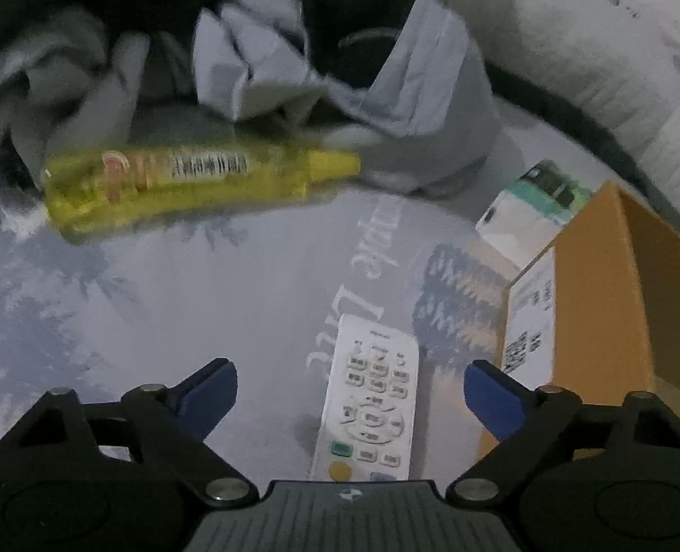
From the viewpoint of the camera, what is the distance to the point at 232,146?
246mm

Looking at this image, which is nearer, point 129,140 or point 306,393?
point 306,393

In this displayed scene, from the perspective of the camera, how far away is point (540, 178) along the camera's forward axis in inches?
12.98

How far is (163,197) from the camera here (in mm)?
228

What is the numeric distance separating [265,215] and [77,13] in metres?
0.205

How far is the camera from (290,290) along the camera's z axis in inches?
9.24

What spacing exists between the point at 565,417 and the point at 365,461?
11.8 cm

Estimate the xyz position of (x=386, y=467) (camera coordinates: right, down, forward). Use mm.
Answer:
(21, 89, 179)

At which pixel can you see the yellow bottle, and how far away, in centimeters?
(196, 184), 23.3 centimeters

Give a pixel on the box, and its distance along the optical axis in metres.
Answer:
[616,287], 0.157 metres

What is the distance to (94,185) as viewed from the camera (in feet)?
0.670

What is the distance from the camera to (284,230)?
0.855ft

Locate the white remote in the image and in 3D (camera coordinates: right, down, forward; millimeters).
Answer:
(369, 409), at (14, 65, 196)

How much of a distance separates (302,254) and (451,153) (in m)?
0.153

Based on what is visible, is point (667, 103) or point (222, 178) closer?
point (222, 178)

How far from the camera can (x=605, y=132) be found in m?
0.535

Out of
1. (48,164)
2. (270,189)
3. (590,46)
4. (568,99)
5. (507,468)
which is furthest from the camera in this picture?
(568,99)

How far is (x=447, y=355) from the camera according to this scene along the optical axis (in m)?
0.239

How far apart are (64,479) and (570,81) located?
658mm

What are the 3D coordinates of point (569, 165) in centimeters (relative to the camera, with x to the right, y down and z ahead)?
(32.6, -15.8, 52.1)
